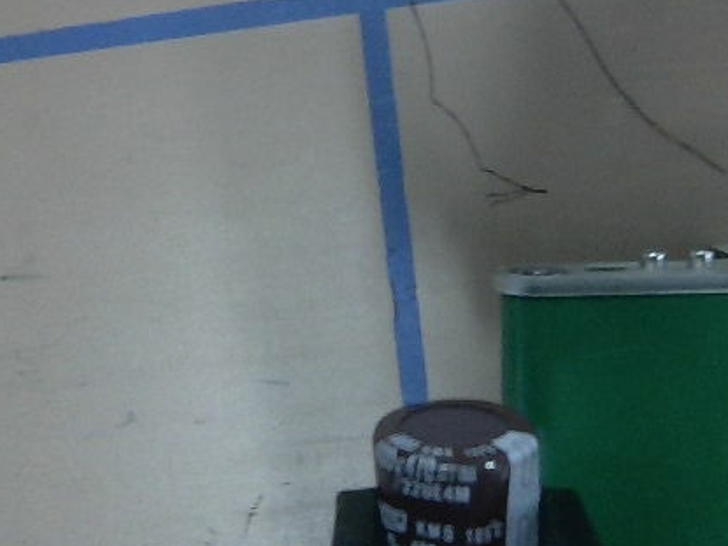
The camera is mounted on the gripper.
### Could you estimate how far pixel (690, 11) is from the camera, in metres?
About 0.285 metres

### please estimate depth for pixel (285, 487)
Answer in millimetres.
About 324 millimetres

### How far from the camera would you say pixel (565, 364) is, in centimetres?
About 23.4 centimetres

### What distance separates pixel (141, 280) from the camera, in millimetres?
About 318 millimetres

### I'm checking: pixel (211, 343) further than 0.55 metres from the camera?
No

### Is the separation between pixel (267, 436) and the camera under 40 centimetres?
Yes

